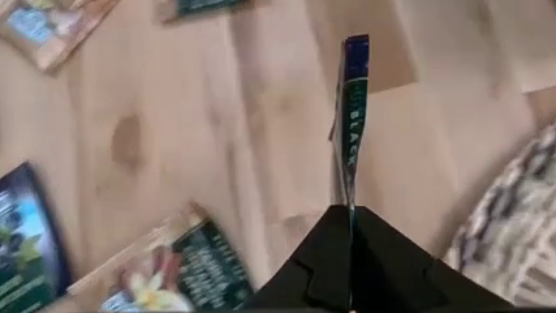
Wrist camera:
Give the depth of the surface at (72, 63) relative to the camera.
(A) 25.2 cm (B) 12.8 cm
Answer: A
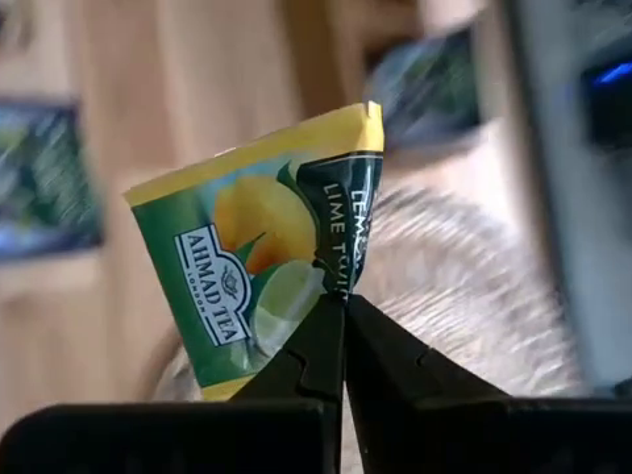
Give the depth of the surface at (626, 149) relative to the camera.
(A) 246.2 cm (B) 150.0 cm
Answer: A
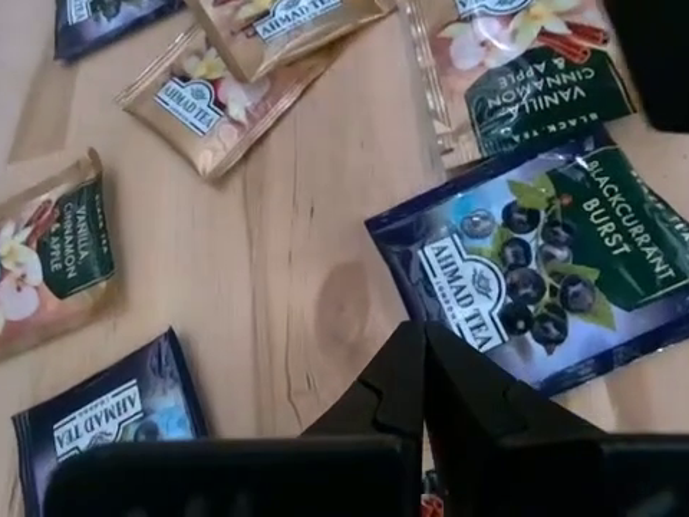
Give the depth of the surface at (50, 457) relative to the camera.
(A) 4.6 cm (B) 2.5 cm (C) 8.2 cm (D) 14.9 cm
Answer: D
